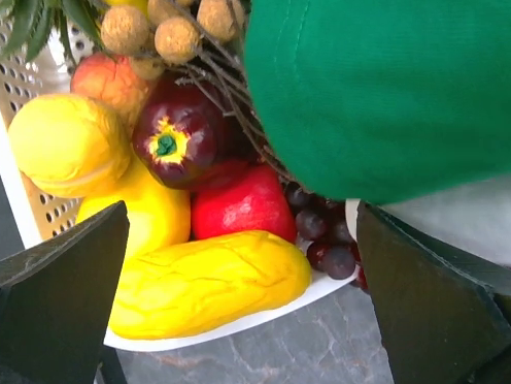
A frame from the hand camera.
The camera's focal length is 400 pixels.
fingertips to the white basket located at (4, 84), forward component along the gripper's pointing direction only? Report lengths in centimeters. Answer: 10.3
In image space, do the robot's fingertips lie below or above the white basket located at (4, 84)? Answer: below
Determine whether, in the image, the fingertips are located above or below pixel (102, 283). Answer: above
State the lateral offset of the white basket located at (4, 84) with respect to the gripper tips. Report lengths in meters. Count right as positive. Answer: -0.138
